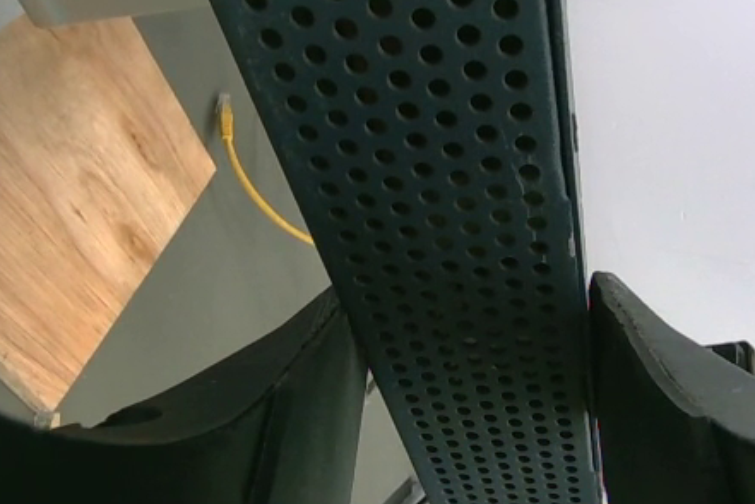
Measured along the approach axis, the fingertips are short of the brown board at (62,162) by 7.1 in.
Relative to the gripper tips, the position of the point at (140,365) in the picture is lower.
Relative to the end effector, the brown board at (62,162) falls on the left.
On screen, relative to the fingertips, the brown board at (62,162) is higher.
